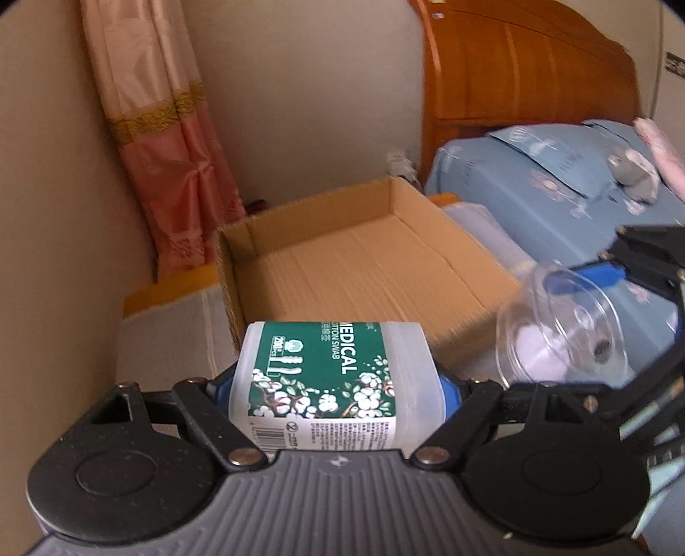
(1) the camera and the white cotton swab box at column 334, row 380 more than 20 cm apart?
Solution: No
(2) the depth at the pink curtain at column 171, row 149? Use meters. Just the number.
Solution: 0.553
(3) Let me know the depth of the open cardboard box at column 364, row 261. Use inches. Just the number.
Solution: 15.0
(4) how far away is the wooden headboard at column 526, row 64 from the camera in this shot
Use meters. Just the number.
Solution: 0.804
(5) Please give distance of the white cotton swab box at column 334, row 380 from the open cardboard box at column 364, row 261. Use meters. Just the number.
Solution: 0.282
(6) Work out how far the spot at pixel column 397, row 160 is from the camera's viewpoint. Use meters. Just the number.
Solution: 1.126
